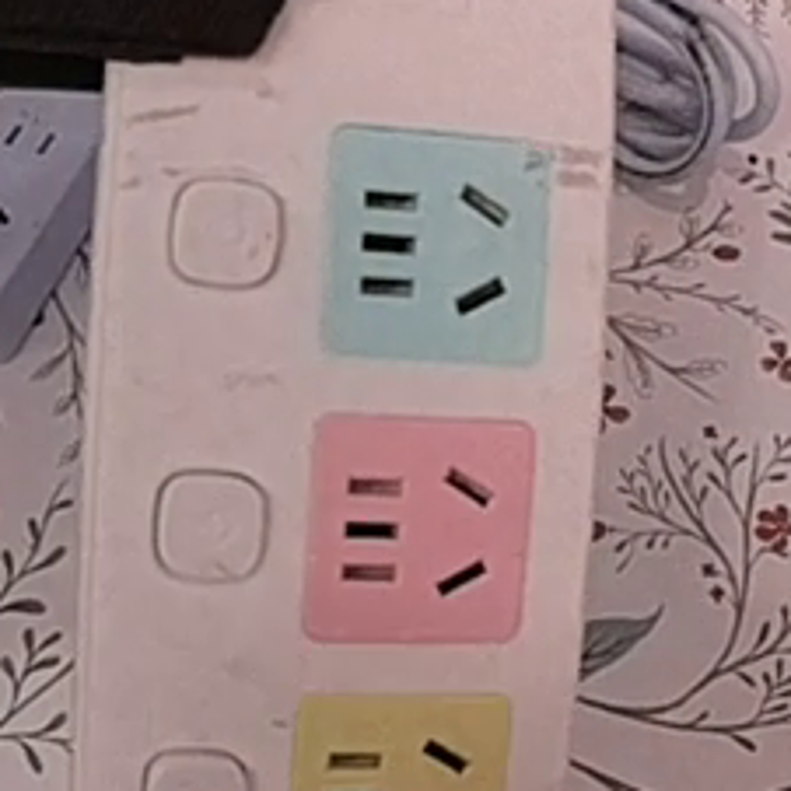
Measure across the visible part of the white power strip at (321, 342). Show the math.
Real size ≈ 7.5 cm
Edge pixels: (94, 331), (601, 356)
Size in the image = sqrt((601 - 94)^2 + (356 - 331)^2) = 508 px
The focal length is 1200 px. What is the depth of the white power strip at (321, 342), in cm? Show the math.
Distance from the camera = focal length * real size / size in the image = 1200 * 7.5 / 508 = 17.7 cm
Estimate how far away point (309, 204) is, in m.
0.170
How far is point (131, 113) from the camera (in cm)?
16.6
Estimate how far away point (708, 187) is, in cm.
34.2
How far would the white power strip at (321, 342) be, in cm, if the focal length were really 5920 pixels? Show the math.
Distance from the camera = focal length * real size / size in the image = 5920 * 7.5 / 508 = 87.4 cm
